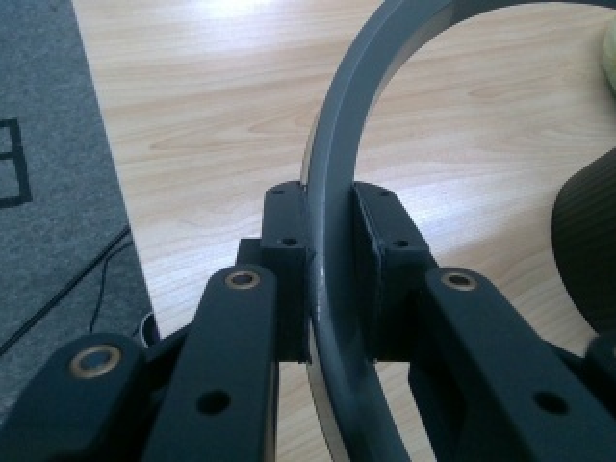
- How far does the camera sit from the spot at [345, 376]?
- 8.7 cm
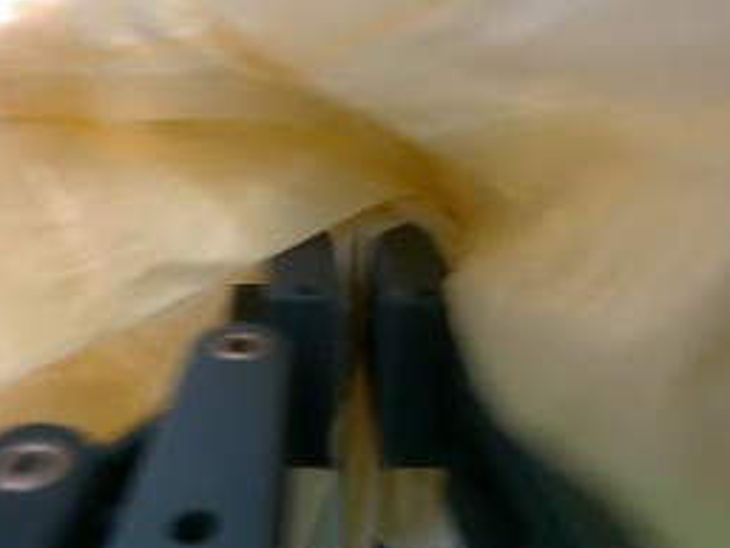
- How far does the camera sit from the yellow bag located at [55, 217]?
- 10.8 cm
